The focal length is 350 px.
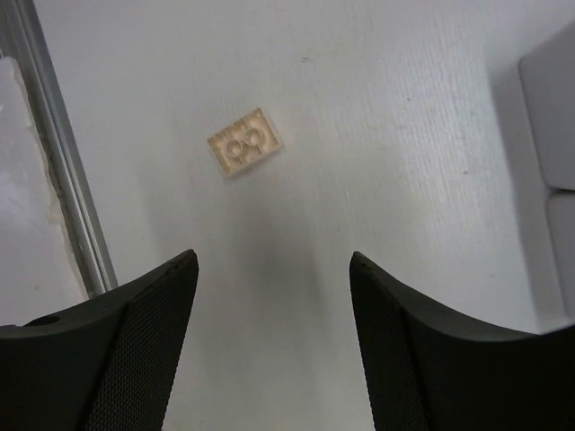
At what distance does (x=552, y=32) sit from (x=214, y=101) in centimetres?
23.1

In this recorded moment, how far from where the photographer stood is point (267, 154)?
0.266 meters

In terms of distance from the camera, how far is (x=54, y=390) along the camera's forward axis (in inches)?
2.40

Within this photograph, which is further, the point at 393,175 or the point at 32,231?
the point at 32,231

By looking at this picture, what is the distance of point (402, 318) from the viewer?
0.269 ft

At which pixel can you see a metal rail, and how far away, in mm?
(54, 153), 298 mm

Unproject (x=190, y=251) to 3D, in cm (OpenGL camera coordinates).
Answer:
(-4.6, -1.5, -16.7)

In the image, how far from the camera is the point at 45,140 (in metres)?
0.298

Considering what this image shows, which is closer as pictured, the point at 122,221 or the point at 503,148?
the point at 503,148

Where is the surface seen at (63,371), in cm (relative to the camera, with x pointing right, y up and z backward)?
(-3.9, -2.6, -6.1)

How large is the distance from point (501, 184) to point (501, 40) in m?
0.094

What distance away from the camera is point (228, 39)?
259 millimetres

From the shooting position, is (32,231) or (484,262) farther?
(32,231)

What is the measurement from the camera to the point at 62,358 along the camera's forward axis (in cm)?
6.1

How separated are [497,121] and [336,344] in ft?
0.652

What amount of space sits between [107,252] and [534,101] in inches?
13.35

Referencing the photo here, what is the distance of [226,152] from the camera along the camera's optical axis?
251 mm

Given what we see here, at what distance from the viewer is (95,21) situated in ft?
0.905
